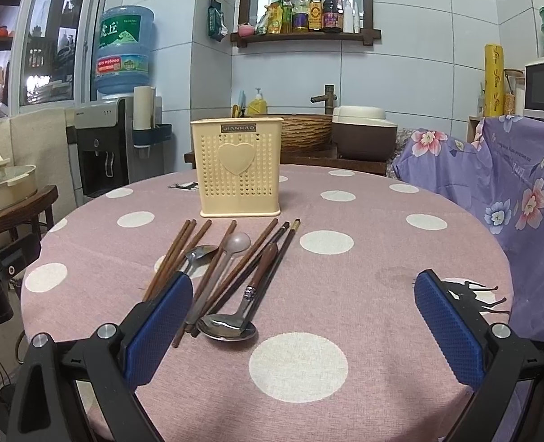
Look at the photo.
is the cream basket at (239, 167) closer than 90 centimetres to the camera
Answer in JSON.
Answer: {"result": true}
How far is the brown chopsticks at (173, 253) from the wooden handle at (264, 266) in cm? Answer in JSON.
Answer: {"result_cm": 11.9}
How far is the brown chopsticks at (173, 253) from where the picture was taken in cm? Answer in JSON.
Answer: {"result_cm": 33.0}
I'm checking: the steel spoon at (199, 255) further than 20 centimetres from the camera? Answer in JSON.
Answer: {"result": true}
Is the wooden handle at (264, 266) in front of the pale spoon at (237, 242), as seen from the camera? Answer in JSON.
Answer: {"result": true}
